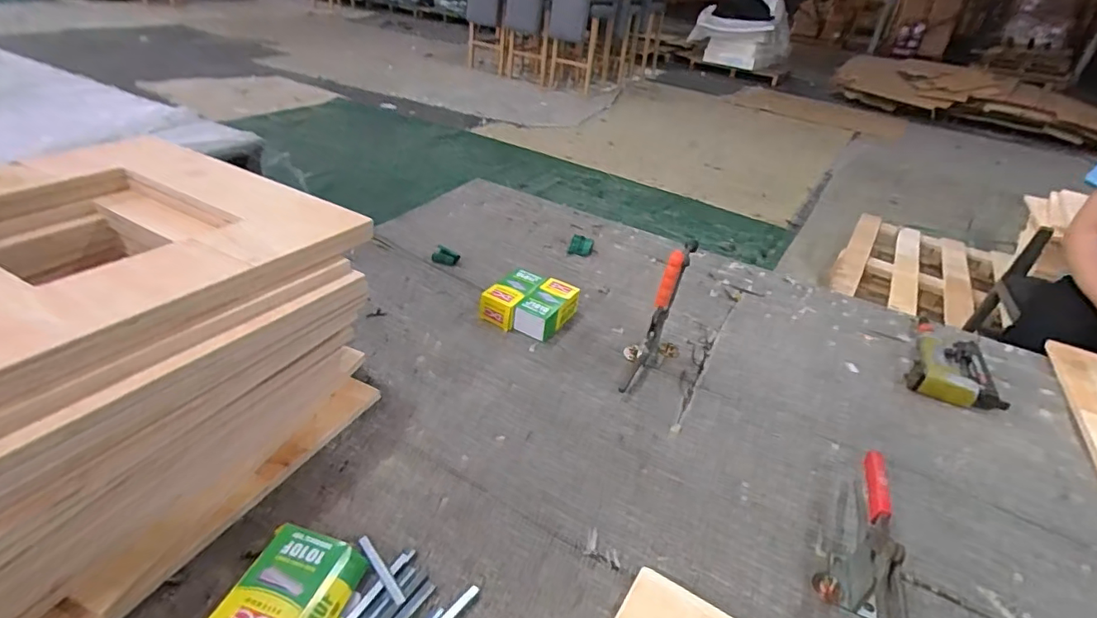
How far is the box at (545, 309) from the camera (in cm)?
95.8
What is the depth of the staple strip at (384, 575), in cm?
56.1
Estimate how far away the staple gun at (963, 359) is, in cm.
96.1
